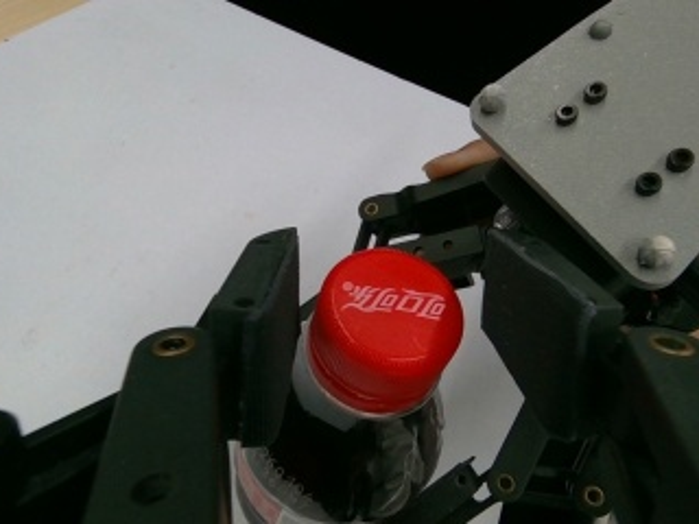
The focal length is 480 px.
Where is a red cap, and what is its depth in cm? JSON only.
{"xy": [387, 317], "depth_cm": 9.1}
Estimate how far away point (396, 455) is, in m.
0.13
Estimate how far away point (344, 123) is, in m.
0.42
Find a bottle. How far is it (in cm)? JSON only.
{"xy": [346, 463], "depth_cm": 12.5}
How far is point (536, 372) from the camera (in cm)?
8.8
